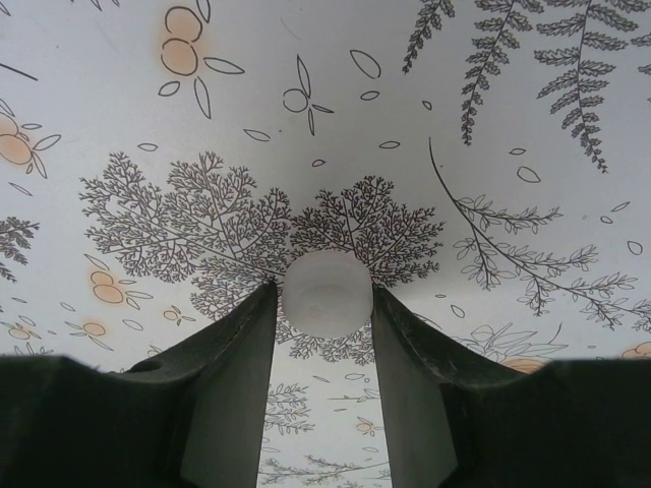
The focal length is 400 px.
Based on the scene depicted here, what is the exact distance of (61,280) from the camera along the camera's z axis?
0.150m

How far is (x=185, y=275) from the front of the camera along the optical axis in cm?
14.7

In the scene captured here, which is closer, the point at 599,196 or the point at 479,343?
the point at 599,196

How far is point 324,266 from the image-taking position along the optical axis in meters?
0.133

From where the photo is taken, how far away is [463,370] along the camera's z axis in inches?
2.81

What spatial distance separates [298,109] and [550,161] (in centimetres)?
7.6

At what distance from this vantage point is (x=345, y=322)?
141 millimetres

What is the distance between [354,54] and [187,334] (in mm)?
127

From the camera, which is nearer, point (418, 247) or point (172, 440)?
point (172, 440)

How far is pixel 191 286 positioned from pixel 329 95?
0.087 meters

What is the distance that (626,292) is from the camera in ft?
0.485

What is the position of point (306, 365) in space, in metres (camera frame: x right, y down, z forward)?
(-0.009, 0.055, 0.177)

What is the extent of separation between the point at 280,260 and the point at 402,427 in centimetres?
7.2

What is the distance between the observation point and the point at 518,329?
16.1cm

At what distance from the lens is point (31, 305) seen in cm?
15.8

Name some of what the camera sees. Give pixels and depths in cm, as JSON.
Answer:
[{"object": "small white bottle cap", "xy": [326, 292], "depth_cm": 13.4}]

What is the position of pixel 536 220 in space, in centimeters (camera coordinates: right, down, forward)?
(6.8, -0.7, 13.0)
